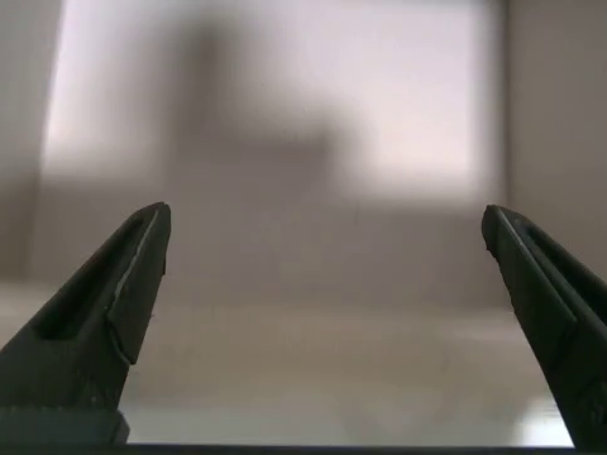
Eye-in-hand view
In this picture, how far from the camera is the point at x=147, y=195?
approximately 298 millimeters
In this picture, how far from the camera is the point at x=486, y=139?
approximately 310 millimeters
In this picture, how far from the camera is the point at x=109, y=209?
approximately 294 millimeters
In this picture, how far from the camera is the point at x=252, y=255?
approximately 302 millimeters
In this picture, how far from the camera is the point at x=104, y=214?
approximately 293 millimeters
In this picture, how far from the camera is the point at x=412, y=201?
approximately 311 millimeters
